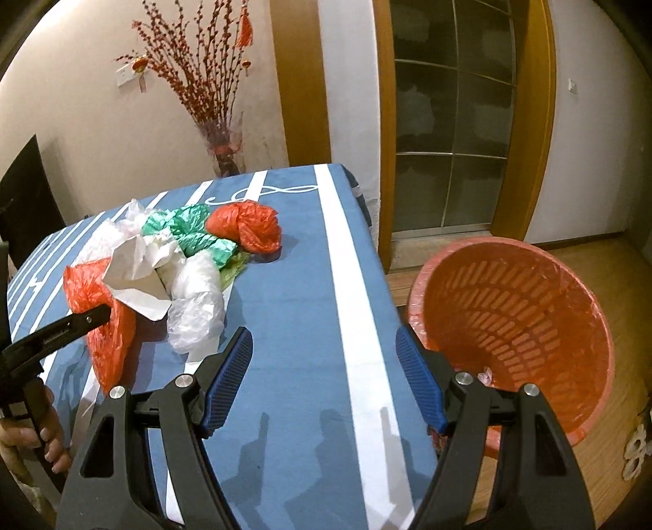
Q1. Please tell me the depth of the orange-red bag near (250,223) as seen from the camera. Answer in cm. Tell me briefly.
A1. Estimated at 26.4 cm.

Q2. Quick check: how far is the orange basket near (496,304) from the orange-red bag near (250,223) (cm)? Tell me briefly.
A2. It comes to 37.7 cm.

Q3. the orange-red bag near (250,223), width
Answer in cm. Tell me briefly.
A3. Approximately 5.1 cm.

